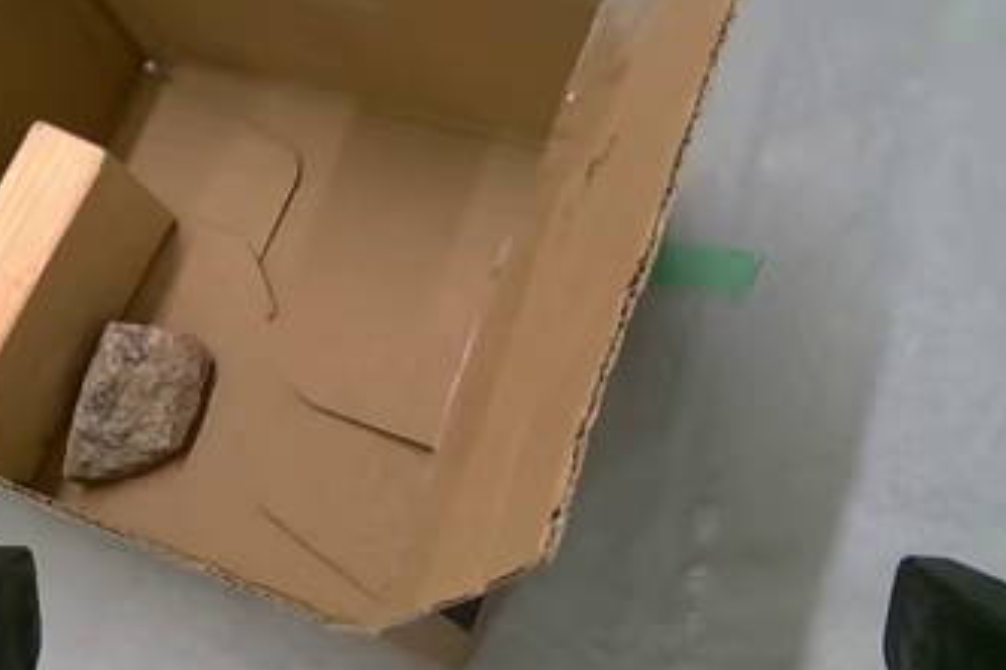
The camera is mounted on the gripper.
1. To set a cup down right next to the rock, which side of the image should it go on, left or right?
left
2. Sweeping your gaze up the frame from its lower edge, which would you notice first, the rock or the wooden block at (71, 231)?
the rock
3. Scanning the photo from top to bottom, do you reach the wooden block at (71, 231) before the rock?
yes
